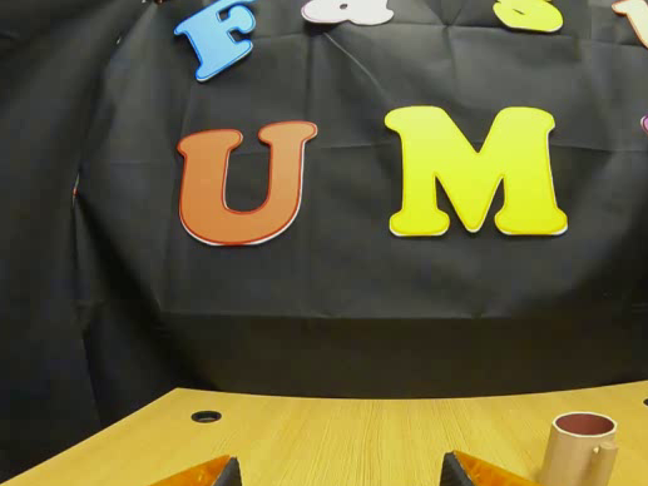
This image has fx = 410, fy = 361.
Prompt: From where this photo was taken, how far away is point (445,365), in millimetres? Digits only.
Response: 646

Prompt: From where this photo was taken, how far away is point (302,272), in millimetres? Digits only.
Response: 696

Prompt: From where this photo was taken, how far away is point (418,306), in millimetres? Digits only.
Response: 658

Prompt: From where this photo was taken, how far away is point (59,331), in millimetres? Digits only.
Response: 667

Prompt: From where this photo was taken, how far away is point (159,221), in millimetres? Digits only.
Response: 758

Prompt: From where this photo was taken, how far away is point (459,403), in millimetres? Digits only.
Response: 601

